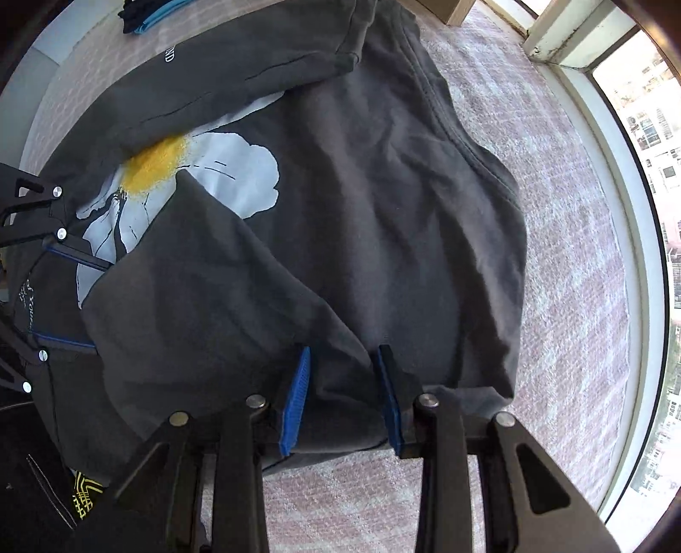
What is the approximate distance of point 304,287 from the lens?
0.12 meters

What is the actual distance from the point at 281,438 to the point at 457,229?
0.12 metres

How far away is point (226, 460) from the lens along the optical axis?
5.2 cm

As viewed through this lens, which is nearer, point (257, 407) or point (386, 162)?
point (257, 407)

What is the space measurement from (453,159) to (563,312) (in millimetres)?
125

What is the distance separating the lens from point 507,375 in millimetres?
112

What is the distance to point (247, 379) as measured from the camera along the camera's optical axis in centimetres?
11.5

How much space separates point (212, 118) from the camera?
124mm

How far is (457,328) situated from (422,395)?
0.05 meters

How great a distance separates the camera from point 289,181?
123 millimetres

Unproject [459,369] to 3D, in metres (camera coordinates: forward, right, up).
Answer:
(0.119, 0.061, -0.043)

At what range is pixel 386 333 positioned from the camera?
11.9 centimetres

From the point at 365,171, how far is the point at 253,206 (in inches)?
2.30

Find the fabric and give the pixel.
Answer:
(344,351)

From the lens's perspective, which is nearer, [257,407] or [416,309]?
[257,407]

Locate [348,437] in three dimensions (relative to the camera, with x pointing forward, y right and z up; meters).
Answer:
(0.107, 0.004, -0.071)

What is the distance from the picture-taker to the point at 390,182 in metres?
0.12
